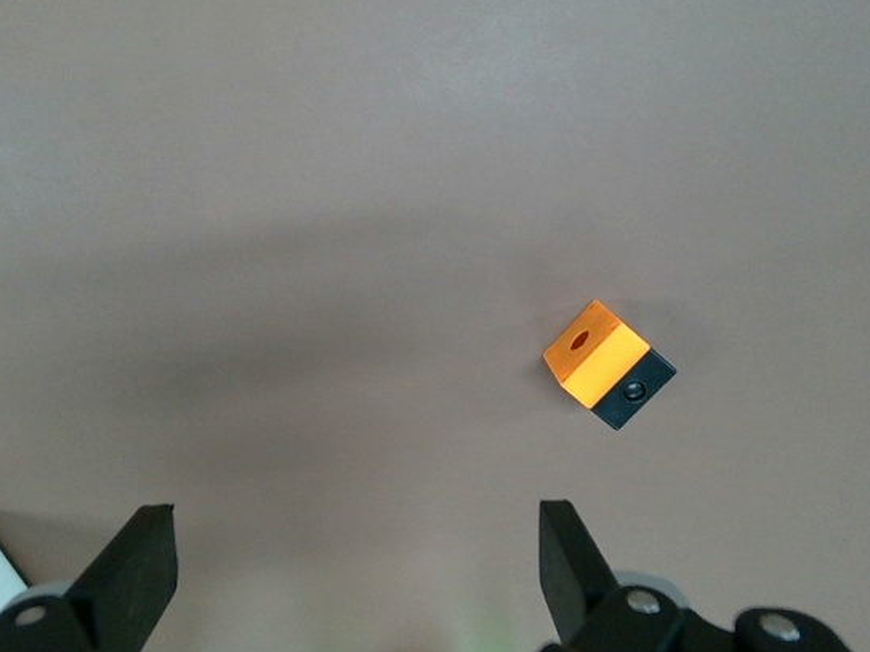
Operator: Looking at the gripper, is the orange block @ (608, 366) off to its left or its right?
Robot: right
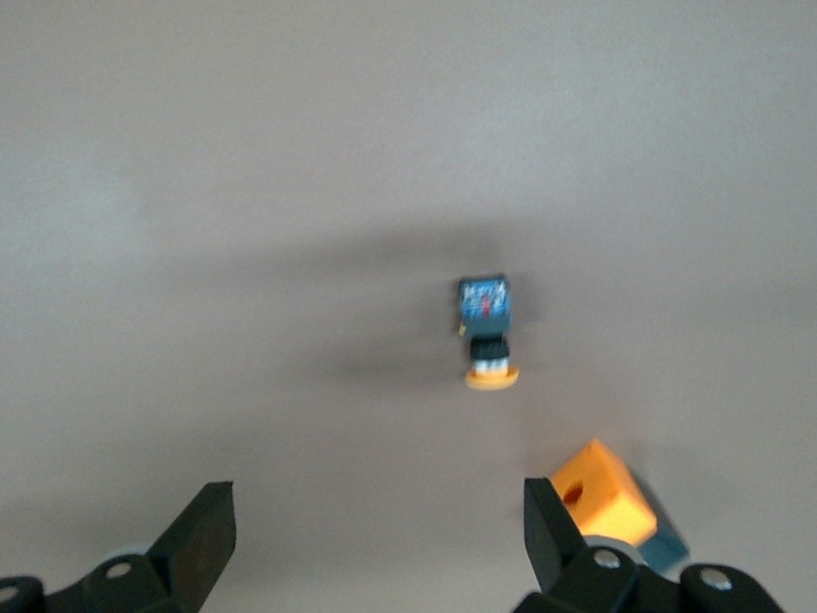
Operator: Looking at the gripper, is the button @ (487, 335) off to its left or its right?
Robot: right
